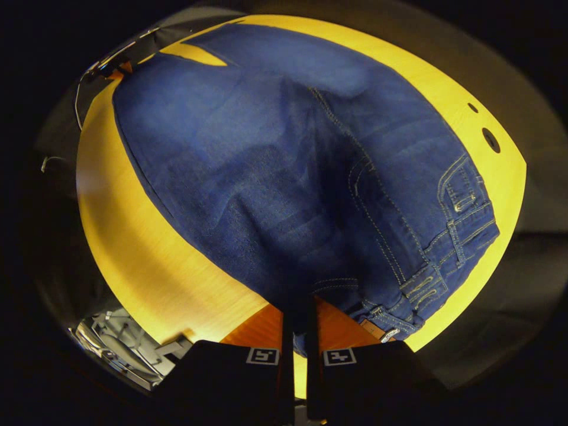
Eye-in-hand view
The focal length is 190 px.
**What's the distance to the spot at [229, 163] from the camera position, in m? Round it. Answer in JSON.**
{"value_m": 0.14}

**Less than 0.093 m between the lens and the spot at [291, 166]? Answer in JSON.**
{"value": false}

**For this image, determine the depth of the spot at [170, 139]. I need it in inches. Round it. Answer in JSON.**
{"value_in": 6}

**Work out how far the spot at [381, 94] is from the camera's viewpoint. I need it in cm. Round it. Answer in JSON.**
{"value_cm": 14}

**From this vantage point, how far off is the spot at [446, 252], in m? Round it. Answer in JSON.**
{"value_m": 0.12}

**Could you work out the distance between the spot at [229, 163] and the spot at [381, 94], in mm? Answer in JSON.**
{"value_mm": 176}

